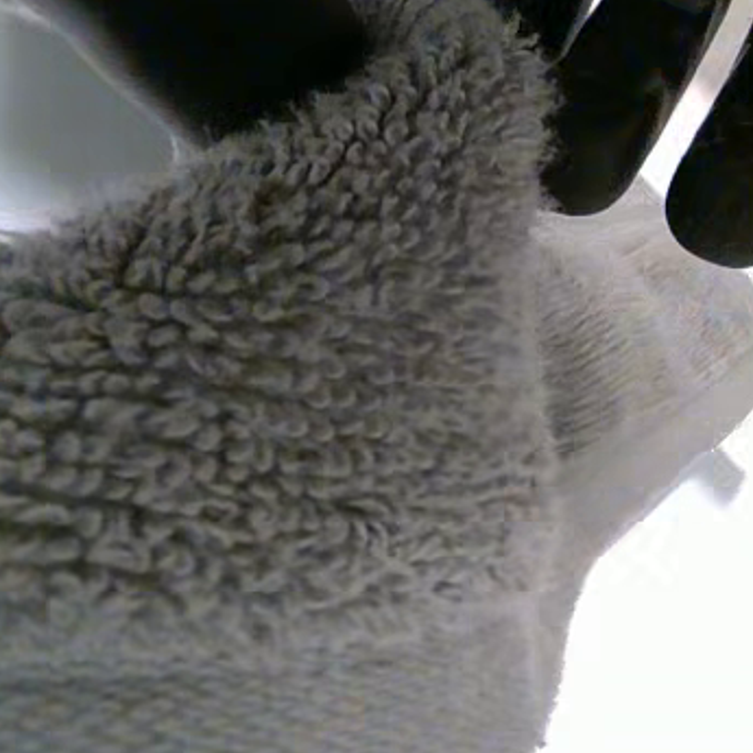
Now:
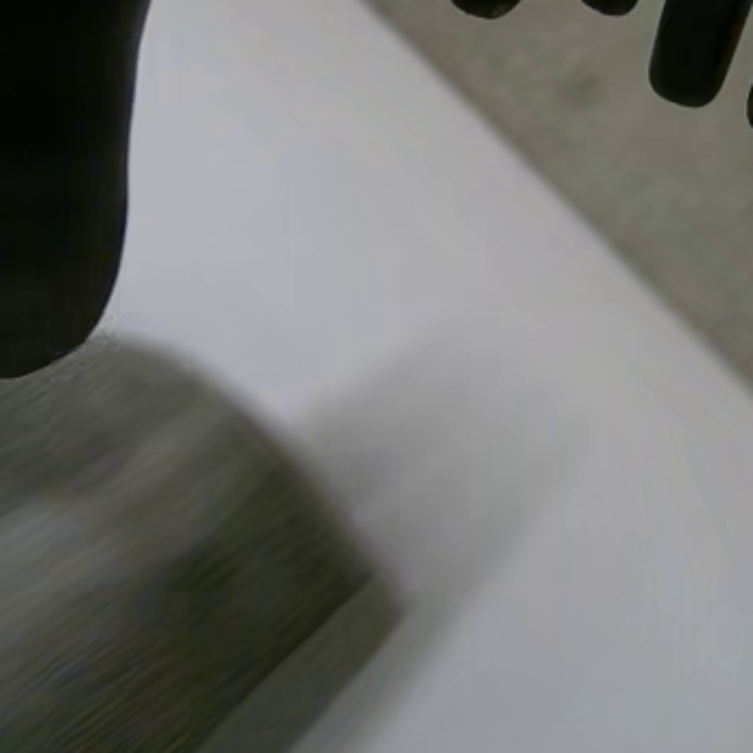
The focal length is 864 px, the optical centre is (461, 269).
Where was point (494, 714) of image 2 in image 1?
out of view
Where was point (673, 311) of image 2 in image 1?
out of view
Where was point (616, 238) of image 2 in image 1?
out of view
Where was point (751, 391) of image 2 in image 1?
out of view
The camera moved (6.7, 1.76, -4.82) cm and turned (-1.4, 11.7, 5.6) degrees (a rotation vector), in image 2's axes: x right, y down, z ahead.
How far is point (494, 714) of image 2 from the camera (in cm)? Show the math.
In image 1: out of view, so can't triangulate
Depth: about 32.8 cm
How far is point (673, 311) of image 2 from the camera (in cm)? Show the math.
In image 1: out of view, so can't triangulate
Depth: about 62.7 cm
